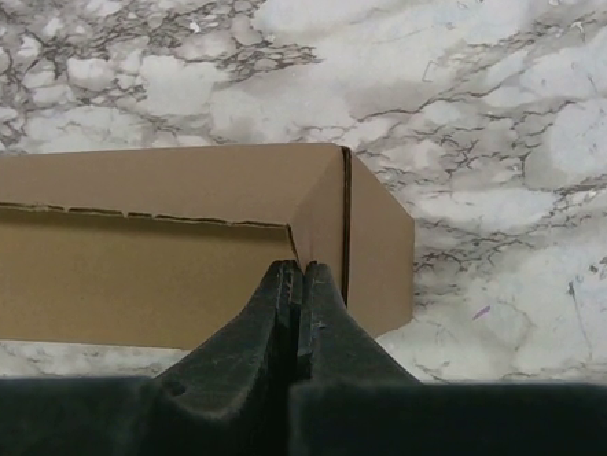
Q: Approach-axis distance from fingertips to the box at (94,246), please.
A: 3.7 cm
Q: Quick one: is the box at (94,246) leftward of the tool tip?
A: Yes
